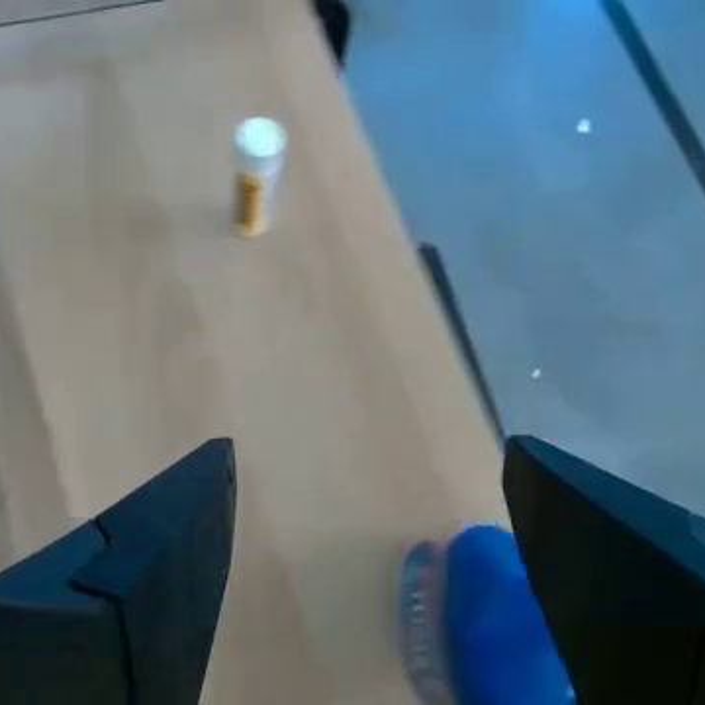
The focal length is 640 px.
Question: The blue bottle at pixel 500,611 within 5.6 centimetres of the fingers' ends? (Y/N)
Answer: N.

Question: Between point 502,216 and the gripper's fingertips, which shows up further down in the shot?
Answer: The gripper's fingertips.

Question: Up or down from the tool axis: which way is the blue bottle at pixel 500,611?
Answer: Down.

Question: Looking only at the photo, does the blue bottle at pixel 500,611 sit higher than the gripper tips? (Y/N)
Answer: N.

